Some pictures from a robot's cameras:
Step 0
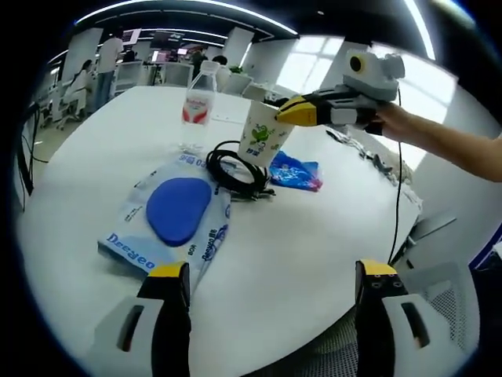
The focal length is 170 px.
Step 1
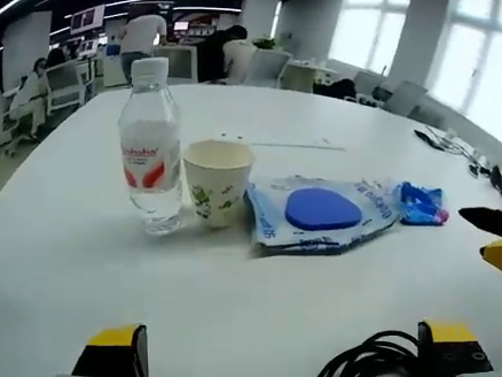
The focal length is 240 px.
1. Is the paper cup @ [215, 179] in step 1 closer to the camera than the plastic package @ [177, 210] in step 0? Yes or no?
no
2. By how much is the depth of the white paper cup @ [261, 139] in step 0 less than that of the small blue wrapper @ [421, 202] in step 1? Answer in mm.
170 mm
